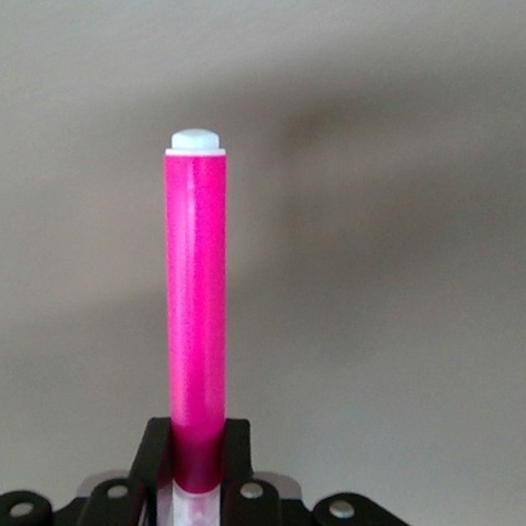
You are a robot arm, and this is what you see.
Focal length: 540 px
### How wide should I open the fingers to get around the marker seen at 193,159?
1.4 cm

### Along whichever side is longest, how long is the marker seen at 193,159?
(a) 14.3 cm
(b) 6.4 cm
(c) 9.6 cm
(c) 9.6 cm

